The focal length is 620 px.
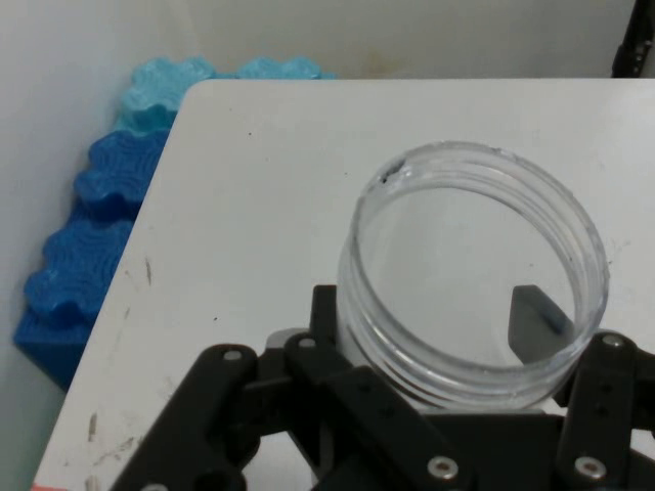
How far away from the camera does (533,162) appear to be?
0.630m

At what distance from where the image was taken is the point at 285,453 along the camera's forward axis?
1.571 feet

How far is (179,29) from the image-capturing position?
1064mm

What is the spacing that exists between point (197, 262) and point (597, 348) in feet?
1.605

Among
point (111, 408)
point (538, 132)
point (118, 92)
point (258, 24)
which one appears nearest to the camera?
point (111, 408)

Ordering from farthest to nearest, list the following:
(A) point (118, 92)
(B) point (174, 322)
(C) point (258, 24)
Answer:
(C) point (258, 24) > (A) point (118, 92) > (B) point (174, 322)

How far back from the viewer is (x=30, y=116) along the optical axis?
70.2 cm

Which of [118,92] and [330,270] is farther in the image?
[118,92]

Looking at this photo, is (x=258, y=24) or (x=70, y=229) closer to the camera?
(x=70, y=229)

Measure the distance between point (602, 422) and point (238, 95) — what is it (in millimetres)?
686

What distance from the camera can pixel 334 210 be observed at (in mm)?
621

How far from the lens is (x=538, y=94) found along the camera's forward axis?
0.689 metres

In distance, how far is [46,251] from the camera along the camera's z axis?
2.331 feet

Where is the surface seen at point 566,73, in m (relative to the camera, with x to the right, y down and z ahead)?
(0.405, -0.293, 1.064)

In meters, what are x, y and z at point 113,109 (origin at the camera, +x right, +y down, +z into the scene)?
(-0.298, -0.188, 0.865)

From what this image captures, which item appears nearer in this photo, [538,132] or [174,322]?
[174,322]

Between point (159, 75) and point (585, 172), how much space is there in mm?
615

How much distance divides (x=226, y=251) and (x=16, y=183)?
0.263 m

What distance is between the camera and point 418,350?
0.146m

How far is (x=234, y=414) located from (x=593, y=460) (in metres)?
0.071

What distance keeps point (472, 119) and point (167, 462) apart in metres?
0.626

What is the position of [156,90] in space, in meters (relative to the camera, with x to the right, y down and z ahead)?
(-0.244, -0.220, 0.883)

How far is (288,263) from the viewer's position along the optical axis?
587 millimetres
